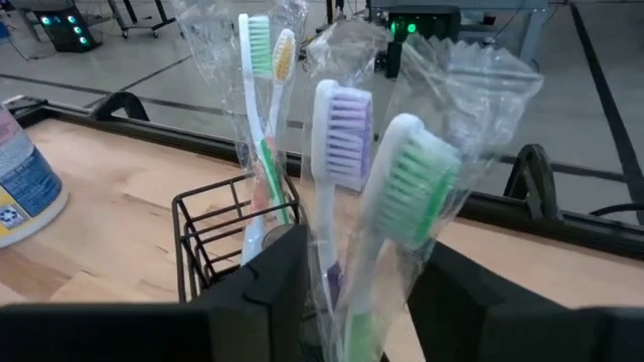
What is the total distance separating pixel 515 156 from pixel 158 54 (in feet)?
12.10

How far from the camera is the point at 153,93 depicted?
9.354 ft

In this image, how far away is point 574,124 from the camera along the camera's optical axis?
1.97m

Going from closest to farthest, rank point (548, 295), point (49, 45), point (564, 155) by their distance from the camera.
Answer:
point (548, 295) → point (564, 155) → point (49, 45)

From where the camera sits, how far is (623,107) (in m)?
2.06

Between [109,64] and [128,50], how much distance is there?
434mm

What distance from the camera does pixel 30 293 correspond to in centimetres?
28.3

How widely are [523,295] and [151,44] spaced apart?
477.6cm

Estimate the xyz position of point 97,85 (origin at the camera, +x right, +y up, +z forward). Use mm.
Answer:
(-2155, 919, 3108)

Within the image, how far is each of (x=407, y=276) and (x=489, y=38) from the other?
349.4 centimetres

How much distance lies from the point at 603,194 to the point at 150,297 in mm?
1881

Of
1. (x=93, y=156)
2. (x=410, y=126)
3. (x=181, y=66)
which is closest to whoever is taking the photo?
(x=410, y=126)

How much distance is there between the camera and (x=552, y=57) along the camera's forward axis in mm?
2769

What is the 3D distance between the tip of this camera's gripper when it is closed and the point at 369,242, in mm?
25

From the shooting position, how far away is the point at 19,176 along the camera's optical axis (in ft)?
1.05

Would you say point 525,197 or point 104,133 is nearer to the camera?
point 525,197

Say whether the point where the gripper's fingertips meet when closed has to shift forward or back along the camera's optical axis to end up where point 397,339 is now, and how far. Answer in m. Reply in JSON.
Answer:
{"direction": "forward", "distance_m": 0.118}

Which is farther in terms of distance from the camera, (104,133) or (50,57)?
(50,57)

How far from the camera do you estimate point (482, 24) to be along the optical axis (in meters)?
3.05

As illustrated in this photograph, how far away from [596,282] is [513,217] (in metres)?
0.07

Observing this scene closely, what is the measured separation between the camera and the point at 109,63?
11.758 ft

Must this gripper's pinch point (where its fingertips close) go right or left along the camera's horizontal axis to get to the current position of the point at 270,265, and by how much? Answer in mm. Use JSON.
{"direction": "left", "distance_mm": 22}

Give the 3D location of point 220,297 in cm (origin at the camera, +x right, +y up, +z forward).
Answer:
(-1.9, -2.2, 6.1)

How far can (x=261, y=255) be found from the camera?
81mm

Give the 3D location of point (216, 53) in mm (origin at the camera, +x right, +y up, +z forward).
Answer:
(-54, 65, 166)

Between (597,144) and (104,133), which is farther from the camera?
(597,144)

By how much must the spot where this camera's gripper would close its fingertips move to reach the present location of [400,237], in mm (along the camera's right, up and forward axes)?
(9, 5, -29)
